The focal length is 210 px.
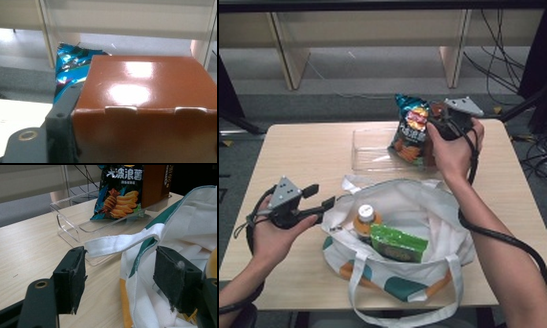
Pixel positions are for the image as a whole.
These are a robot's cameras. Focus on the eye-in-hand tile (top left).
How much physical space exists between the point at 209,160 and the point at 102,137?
0.139 ft

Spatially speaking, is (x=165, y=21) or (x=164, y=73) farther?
(x=165, y=21)

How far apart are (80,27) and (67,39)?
289mm

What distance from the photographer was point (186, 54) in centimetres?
183.6

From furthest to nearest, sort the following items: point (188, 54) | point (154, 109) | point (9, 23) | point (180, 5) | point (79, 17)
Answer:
point (188, 54) > point (9, 23) > point (79, 17) > point (180, 5) > point (154, 109)

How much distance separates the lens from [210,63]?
167.6 cm

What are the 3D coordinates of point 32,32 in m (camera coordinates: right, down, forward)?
(-0.822, -0.529, 2.339)

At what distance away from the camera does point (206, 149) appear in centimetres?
7.4

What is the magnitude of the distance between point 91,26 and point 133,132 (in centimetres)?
144.0

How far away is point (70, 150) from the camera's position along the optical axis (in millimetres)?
76

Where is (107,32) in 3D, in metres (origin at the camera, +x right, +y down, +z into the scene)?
(-0.004, -0.336, 1.454)

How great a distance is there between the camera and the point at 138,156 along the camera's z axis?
78 millimetres

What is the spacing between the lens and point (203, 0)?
3.931 feet

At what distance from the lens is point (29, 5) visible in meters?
1.452

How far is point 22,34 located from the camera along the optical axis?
233.4 cm

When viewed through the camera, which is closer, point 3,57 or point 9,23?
point 9,23
